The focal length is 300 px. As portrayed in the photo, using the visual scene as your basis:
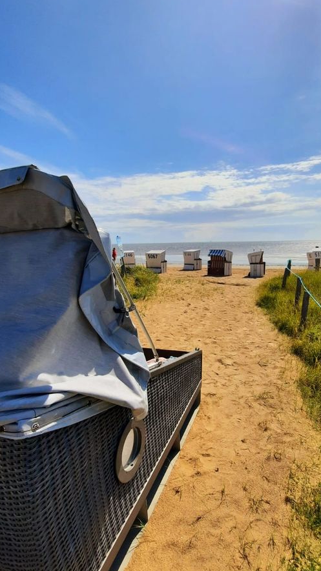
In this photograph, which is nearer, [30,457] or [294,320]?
[30,457]

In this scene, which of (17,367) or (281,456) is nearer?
(17,367)

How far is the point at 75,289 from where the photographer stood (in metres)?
1.43

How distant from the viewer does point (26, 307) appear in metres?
1.32

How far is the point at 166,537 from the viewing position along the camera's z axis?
192cm

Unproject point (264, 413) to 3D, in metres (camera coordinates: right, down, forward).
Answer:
(1.14, 1.40, 3.25)

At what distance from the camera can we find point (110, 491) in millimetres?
1488

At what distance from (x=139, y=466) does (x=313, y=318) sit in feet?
15.2

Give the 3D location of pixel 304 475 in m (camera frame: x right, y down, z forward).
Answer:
(1.14, 1.50, 2.34)

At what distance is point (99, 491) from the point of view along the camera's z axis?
54.8 inches

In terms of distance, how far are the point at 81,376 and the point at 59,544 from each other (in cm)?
60

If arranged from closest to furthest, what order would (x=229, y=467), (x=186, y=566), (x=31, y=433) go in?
(x=31, y=433), (x=186, y=566), (x=229, y=467)

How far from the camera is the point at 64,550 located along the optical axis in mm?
1164

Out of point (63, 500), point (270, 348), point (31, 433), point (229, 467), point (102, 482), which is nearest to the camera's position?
point (31, 433)

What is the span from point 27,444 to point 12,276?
758mm

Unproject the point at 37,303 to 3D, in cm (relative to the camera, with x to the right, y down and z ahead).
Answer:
(-54, 8, 132)

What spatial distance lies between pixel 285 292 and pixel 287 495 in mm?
6649

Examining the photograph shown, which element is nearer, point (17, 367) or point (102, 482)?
point (17, 367)

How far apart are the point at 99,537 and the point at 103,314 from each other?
1.05m

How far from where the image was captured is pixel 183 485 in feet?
7.68

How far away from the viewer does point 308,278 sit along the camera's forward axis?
9.21 m

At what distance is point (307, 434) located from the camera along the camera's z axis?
286cm

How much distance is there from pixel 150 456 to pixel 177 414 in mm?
605
